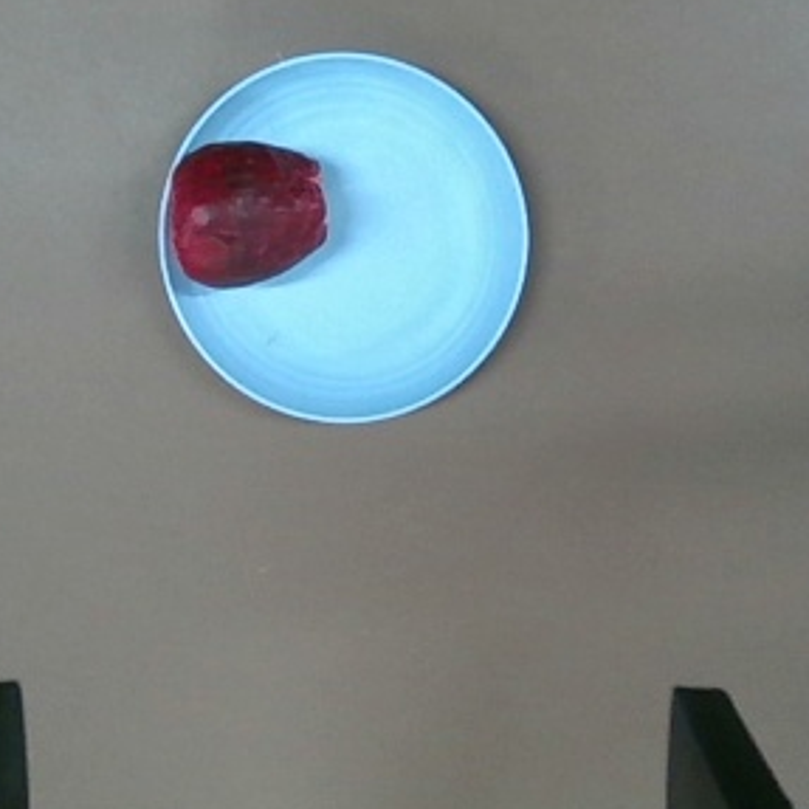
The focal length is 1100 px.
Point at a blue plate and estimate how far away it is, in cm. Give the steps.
Position in the image: (410, 257)
Edges: (343, 54), (343, 421)
Apparent size = 421 - 54 = 367 px
Actual size ≈ 19.8 cm
Depth = focal length * actual size / apparent size = 1100 * 19.8 / 367 = 59.3 cm
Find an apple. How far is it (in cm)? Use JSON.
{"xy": [246, 210], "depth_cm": 54.3}
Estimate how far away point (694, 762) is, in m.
0.135
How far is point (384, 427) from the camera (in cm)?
62.8
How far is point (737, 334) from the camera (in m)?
0.619
